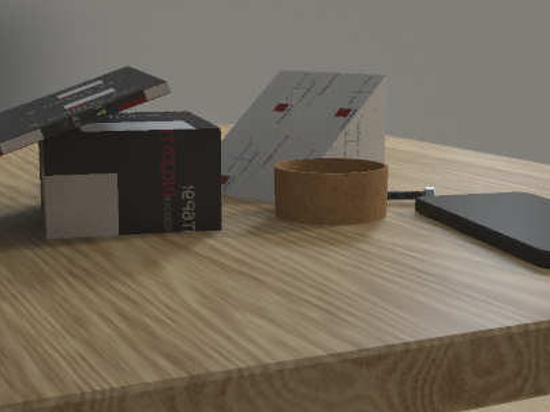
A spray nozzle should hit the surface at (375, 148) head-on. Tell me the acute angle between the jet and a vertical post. about 90 degrees
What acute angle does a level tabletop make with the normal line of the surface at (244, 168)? about 52 degrees
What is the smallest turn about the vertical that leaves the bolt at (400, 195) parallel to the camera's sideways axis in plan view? about 1 degree
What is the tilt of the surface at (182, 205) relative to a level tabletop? about 90 degrees
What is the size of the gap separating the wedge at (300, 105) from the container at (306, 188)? about 0.4 inches
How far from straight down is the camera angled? about 80 degrees
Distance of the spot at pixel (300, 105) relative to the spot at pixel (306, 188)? about 5.9 inches
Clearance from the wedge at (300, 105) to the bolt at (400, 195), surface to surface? about 1.4 inches
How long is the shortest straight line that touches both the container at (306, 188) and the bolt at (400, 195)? about 0.6 inches
